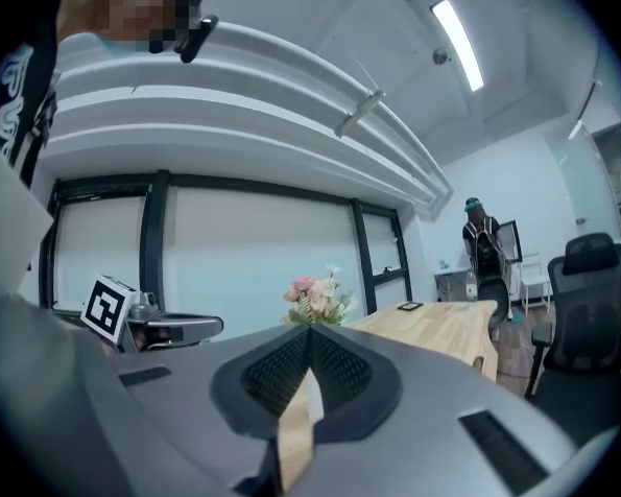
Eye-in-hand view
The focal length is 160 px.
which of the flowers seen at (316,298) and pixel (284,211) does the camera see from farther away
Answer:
Pixel (284,211) is further.
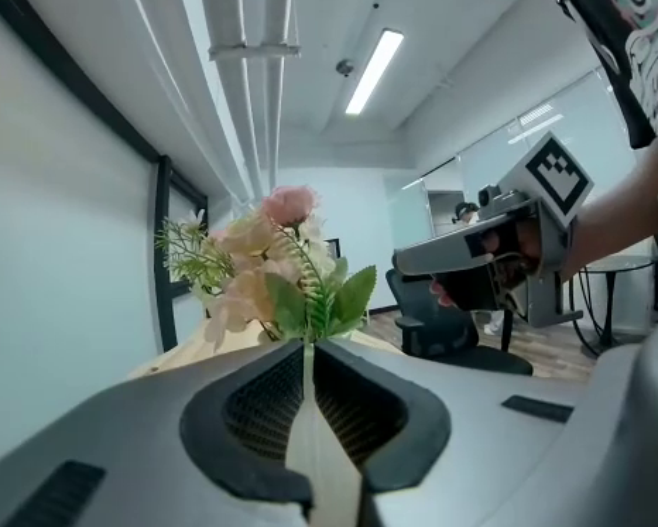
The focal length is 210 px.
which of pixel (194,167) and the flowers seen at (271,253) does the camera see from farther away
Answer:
Pixel (194,167) is further.
